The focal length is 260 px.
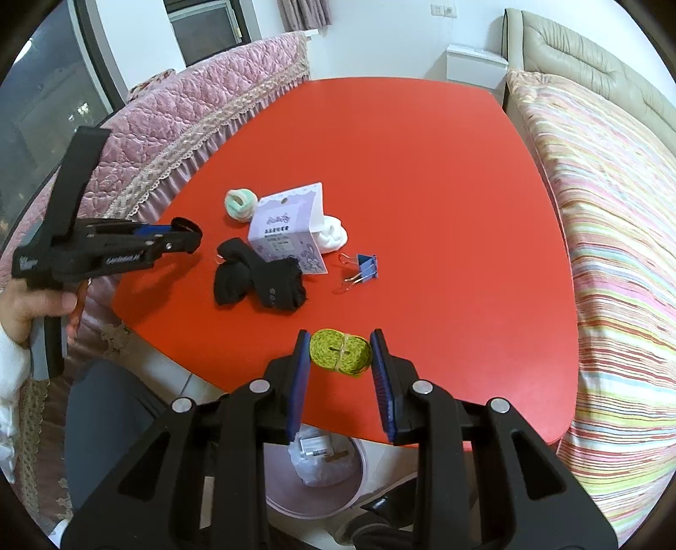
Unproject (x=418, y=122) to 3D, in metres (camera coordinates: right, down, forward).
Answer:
(0.133, -0.250, 0.361)

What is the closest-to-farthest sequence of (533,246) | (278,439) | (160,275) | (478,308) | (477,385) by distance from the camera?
1. (278,439)
2. (477,385)
3. (478,308)
4. (533,246)
5. (160,275)

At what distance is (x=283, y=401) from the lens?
76 millimetres

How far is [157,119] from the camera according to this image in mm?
291

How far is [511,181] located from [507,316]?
0.19 meters

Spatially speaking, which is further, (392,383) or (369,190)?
(369,190)

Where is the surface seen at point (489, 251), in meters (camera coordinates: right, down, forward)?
(0.140, -0.021, 0.212)

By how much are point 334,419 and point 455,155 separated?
1.103 ft

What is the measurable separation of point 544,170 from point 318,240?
0.60 meters

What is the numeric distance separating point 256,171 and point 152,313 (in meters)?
0.23

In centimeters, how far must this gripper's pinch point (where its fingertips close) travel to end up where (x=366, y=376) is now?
5.9

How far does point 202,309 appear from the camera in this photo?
22.3cm

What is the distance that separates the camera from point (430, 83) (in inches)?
19.19

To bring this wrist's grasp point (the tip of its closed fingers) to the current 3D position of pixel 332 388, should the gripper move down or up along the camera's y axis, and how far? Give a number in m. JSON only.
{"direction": "down", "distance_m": 0.044}

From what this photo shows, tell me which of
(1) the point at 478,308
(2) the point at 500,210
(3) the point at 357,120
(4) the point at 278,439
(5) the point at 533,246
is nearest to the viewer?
(4) the point at 278,439

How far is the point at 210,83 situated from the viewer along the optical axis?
34.7 centimetres

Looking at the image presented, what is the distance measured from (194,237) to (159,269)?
0.10 m

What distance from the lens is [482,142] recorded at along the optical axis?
314 millimetres

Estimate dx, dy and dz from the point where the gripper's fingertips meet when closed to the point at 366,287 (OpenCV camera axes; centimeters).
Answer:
(2.2, -2.6, 8.3)

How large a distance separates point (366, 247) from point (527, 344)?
16.4cm

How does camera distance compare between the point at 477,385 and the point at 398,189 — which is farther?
the point at 398,189

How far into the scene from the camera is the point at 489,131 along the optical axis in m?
0.33

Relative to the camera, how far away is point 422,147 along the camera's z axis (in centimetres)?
31.7

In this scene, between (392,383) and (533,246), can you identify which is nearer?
(392,383)

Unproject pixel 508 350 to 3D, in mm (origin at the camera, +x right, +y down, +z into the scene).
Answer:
(131, 58, 162)

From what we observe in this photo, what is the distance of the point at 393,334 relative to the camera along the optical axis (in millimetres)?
186

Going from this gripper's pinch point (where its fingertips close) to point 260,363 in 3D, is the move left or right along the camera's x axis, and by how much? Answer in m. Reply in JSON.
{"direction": "left", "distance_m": 0.062}
